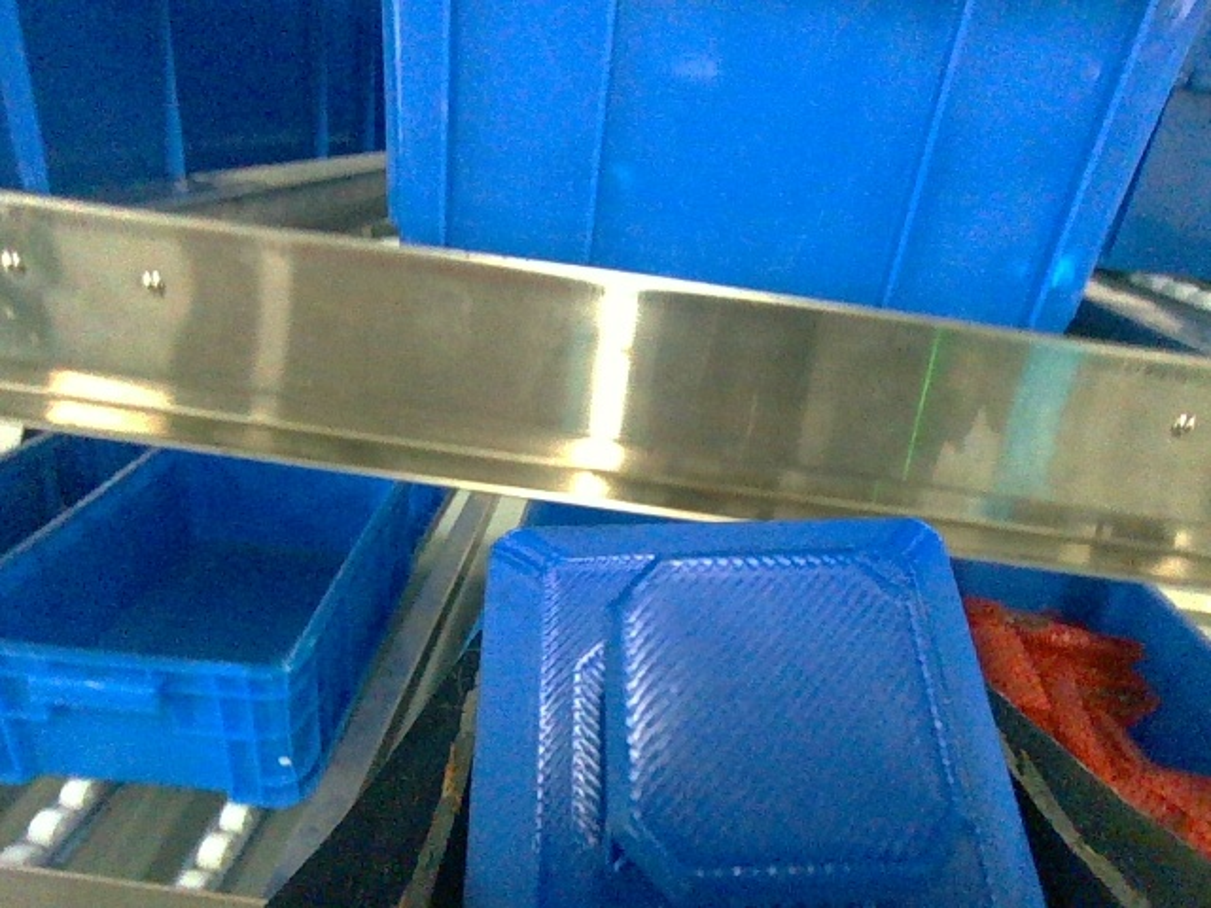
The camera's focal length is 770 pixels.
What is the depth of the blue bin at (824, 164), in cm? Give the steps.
True size ≈ 31.0 cm
Opposite edges: (392, 164), (1136, 164)
Size in the image = 1136 − 392 = 744 px
Distance = focal length × true size ÷ size in the image = 770 × 31.0 ÷ 744 = 32.1 cm
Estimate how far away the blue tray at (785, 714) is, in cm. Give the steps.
True size ≈ 4.4 cm
Opposite edges: (479, 714), (988, 714)
Size in the image = 988 − 479 = 509 px
Distance = focal length × true size ÷ size in the image = 770 × 4.4 ÷ 509 = 6.7 cm
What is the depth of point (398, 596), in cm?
94.4
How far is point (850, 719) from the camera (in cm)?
6.5
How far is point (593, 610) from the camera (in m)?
0.068
